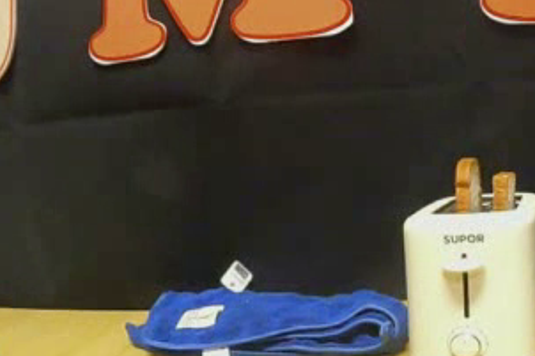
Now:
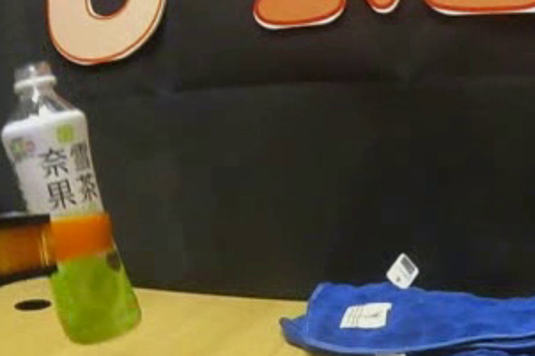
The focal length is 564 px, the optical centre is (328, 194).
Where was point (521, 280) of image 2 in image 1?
[344, 278]
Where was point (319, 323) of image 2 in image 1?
[157, 326]
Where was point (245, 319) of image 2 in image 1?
[98, 328]
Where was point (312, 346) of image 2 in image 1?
[151, 346]
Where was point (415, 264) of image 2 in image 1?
[248, 270]
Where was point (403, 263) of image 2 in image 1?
[236, 269]
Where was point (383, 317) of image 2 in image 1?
[213, 318]
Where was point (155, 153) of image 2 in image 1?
[12, 182]
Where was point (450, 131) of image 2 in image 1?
[262, 148]
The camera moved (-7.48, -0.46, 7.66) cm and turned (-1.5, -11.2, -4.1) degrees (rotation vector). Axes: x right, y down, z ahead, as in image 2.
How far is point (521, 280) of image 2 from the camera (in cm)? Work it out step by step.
In image 1: (344, 278)
Lens distortion: too large to triangulate
Estimated depth ≈ 61.1 cm
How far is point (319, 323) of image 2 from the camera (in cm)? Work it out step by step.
In image 1: (157, 326)
Lens distortion: too large to triangulate
Estimated depth ≈ 58.2 cm
